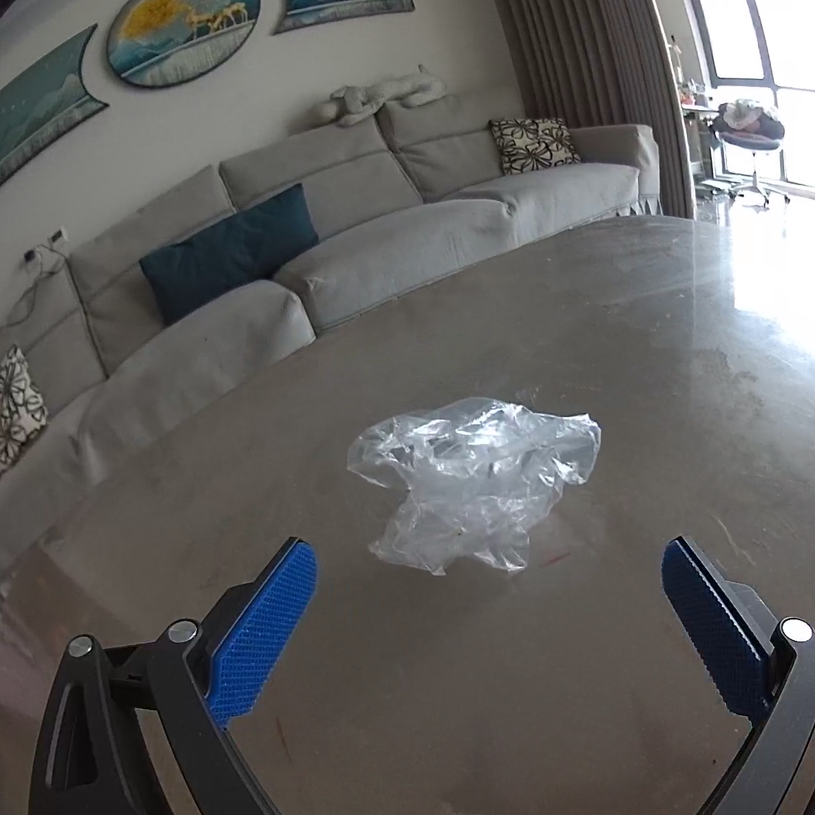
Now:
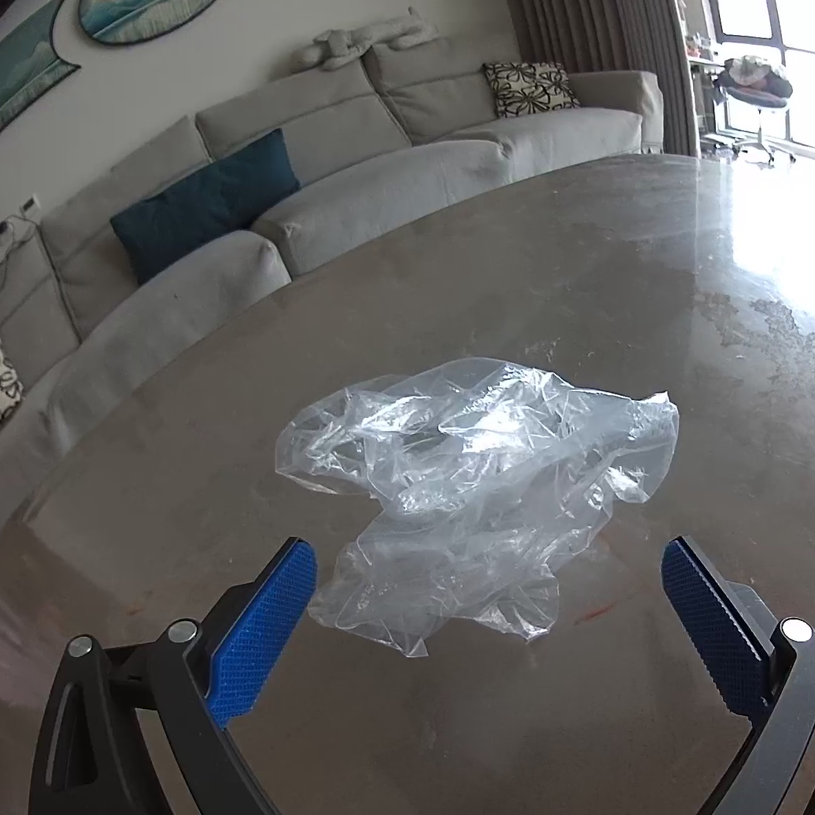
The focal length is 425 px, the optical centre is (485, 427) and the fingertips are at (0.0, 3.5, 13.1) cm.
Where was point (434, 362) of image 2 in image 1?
[450, 400]
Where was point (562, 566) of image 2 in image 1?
[532, 526]
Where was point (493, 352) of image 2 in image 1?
[490, 394]
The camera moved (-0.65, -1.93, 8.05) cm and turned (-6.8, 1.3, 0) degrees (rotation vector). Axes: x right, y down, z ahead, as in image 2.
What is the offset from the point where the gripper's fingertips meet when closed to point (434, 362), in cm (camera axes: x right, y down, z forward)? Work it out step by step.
Same point in image 1: (450, 400)
Lens distortion: too large to triangulate
Estimated depth ≈ 24.3 cm
Right of the camera = (x - centre x) · depth / focal length = (434 - 485) · 24.3 / 425 = -2.9 cm
Down from the camera = (y - centre y) · depth / focal length = (362 - 427) · 24.3 / 425 = -3.7 cm
From the fingertips = (right, down, depth) - fingertips = (-2.9, -3.7, 24.3) - (0.0, 3.5, 13.1) = (-2.9, -7.2, 11.2) cm
Between the fingers? no
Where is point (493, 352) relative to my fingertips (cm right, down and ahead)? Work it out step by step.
Same point in image 1: (490, 394)
Lens distortion: too large to triangulate
Estimated depth ≈ 23.6 cm
Right of the camera = (x - centre x) · depth / focal length = (493 - 485) · 23.6 / 425 = 0.4 cm
Down from the camera = (y - centre y) · depth / focal length = (352 - 427) · 23.6 / 425 = -4.2 cm
From the fingertips = (right, down, depth) - fingertips = (0.4, -4.2, 23.6) - (0.0, 3.5, 13.1) = (0.4, -7.7, 10.5) cm
Between the fingers? no
